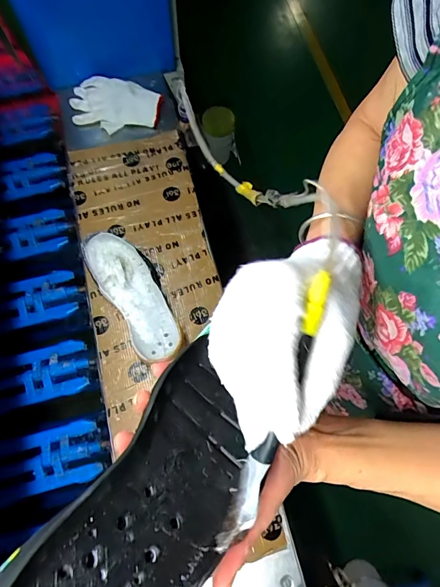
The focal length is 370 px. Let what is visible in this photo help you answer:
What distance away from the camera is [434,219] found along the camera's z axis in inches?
8.13

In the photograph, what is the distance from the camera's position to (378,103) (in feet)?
1.15

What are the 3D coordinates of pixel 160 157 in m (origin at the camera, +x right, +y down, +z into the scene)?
(-0.124, -0.287, 0.784)

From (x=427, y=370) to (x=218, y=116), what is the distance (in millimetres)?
786

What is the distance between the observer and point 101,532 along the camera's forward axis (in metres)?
0.20

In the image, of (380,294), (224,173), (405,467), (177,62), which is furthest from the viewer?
(177,62)

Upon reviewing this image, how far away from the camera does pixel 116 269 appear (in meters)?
0.64

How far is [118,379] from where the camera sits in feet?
2.04

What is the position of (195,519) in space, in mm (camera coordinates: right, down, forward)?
(-15, 140, 230)

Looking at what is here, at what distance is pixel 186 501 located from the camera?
0.24 meters

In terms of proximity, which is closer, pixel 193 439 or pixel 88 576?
pixel 88 576

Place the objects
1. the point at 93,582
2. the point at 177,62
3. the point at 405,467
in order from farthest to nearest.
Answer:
the point at 177,62, the point at 405,467, the point at 93,582

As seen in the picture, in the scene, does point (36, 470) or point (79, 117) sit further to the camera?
point (79, 117)

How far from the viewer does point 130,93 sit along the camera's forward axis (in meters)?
0.79

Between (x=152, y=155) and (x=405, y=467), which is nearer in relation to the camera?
(x=405, y=467)

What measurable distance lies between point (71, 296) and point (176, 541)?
1.880 ft

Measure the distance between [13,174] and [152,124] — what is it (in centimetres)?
32.0

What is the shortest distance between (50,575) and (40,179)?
80.0cm

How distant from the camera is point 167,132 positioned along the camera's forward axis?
2.640 ft

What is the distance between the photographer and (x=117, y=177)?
0.77m

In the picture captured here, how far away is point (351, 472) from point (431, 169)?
22.8cm

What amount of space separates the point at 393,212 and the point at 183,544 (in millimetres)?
237

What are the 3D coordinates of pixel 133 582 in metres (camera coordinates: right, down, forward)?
(-0.046, 0.154, 0.199)
